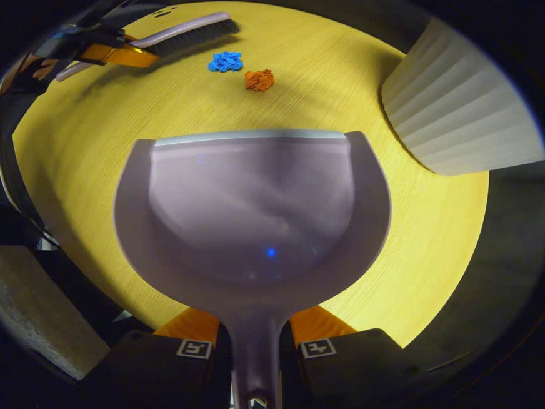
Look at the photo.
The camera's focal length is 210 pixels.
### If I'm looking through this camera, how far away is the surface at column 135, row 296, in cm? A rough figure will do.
Approximately 18 cm.

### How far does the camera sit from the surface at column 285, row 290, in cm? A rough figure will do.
Approximately 13 cm.

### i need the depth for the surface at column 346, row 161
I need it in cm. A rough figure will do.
Approximately 17 cm.

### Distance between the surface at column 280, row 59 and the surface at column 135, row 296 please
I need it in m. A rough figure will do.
Approximately 0.41 m.

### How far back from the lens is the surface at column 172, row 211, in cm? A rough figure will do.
Approximately 16 cm.

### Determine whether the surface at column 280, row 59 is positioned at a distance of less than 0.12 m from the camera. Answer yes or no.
No.

